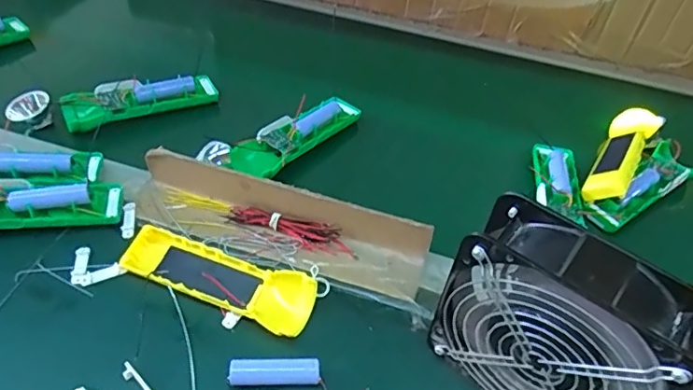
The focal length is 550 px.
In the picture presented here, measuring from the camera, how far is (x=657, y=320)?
32.6 cm

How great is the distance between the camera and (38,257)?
0.480 m

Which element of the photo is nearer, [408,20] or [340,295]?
[340,295]

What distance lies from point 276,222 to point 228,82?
0.417 meters

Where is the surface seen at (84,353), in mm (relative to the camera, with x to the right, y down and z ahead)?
(-201, 121, 423)

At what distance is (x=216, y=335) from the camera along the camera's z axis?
44.1 cm

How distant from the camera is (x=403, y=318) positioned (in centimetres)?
46.7

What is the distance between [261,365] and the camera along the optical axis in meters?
0.413

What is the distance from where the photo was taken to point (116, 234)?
49.9cm

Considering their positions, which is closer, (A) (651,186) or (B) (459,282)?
(B) (459,282)

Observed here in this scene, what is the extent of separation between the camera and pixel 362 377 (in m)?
0.424

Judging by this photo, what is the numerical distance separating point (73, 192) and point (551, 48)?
2.189ft

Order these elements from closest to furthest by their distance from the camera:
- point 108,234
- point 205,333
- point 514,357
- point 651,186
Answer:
point 514,357 < point 205,333 < point 108,234 < point 651,186

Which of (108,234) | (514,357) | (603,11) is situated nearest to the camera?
(514,357)

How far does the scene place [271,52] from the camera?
853 millimetres

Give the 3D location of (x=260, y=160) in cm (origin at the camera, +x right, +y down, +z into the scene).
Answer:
(-9.2, -3.6, 58.8)

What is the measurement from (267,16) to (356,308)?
57.6 centimetres

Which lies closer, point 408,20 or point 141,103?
point 141,103

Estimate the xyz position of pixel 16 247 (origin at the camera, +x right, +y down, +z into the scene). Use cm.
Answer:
(-29.0, 4.6, 48.4)

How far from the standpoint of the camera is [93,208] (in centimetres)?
50.3

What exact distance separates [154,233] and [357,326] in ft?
0.640

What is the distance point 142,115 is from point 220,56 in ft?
0.961

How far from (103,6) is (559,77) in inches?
31.98
